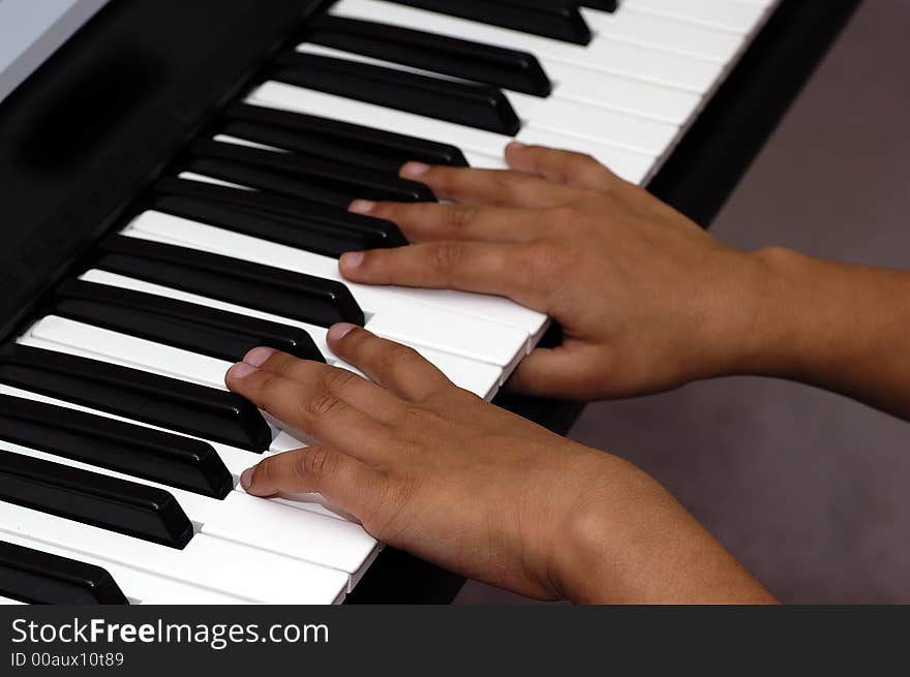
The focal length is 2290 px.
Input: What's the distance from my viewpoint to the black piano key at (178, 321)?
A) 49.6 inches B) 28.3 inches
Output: B)
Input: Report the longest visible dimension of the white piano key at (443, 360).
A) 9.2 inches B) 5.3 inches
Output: B)
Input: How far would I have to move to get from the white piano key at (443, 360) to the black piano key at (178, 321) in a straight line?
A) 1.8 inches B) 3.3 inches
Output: B)
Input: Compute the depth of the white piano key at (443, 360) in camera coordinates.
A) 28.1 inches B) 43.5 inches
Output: A)
